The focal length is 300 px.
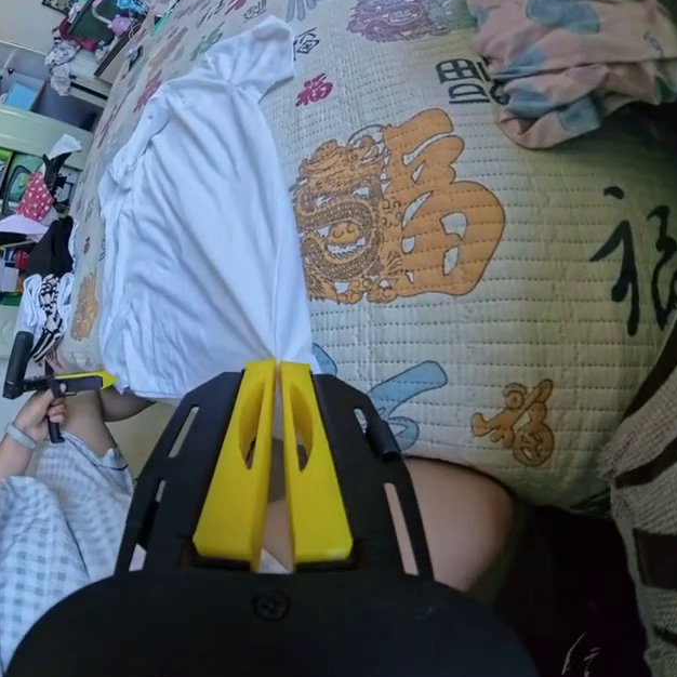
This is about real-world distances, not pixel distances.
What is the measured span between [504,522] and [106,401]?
726mm

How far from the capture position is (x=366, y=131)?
0.240 m

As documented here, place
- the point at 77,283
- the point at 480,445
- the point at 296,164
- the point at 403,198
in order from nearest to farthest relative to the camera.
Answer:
the point at 480,445
the point at 403,198
the point at 296,164
the point at 77,283

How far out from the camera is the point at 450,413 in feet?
0.624

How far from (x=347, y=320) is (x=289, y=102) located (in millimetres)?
258

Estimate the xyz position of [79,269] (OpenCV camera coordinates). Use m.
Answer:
(-0.644, -0.198, 0.584)

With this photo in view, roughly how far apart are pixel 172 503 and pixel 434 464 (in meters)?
0.177

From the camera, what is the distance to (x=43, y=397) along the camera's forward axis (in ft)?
1.103

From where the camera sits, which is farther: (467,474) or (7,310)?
(7,310)

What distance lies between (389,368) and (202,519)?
0.171 metres

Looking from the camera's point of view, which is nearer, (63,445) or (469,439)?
(469,439)

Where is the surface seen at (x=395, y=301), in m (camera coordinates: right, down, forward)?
(0.040, -0.027, 0.217)

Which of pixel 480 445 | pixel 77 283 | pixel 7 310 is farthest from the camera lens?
pixel 7 310

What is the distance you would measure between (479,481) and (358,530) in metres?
0.157

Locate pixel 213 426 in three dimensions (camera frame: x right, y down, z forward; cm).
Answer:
(-3.5, 2.5, 8.0)

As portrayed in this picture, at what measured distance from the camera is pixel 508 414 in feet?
0.578

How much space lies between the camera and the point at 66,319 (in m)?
0.570

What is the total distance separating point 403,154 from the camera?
0.729ft

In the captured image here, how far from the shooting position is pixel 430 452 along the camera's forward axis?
19.4cm

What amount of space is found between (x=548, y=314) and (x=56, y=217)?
5.679 ft

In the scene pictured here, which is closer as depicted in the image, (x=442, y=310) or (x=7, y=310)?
(x=442, y=310)

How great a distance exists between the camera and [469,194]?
0.651 ft

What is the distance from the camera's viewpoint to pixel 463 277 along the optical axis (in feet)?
0.647
